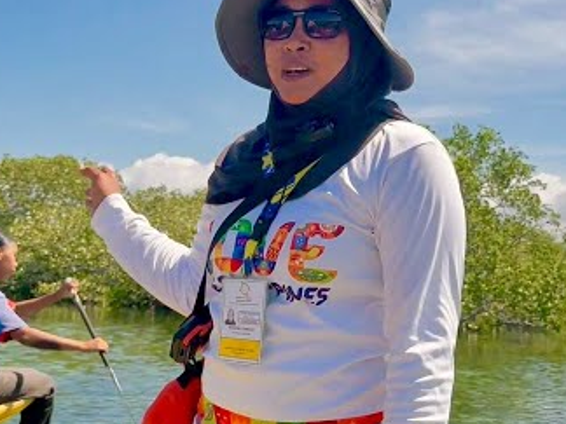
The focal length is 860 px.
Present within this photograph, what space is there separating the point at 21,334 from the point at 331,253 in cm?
404

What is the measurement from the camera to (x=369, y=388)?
47.5 inches

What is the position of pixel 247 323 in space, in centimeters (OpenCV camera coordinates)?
(-5, 16, 128)

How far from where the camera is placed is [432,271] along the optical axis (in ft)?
3.75

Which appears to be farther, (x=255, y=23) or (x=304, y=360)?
(x=255, y=23)

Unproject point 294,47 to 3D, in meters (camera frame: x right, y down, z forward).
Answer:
(0.02, -0.26, 1.35)

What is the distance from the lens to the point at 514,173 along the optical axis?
76.2 feet

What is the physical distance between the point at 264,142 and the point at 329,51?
8.3 inches

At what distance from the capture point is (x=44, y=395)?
5399 mm

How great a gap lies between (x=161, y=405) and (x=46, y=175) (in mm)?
33481

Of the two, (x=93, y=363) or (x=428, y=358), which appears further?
(x=93, y=363)

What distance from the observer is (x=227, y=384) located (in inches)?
52.2

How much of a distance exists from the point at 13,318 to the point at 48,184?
97.6ft

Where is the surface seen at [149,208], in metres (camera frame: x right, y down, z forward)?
(-4.35, -0.13, 28.05)

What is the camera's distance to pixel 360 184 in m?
1.21

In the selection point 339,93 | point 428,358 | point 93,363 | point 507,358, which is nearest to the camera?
point 428,358

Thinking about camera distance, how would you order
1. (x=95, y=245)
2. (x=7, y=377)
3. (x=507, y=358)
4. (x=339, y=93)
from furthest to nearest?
(x=95, y=245)
(x=507, y=358)
(x=7, y=377)
(x=339, y=93)

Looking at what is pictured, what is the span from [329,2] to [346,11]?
0.12 feet

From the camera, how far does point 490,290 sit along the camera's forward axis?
80.9 feet

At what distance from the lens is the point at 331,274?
121cm

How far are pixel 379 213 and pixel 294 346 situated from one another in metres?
0.23

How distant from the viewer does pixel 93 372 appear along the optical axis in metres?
16.2

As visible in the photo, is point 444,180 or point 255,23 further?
point 255,23
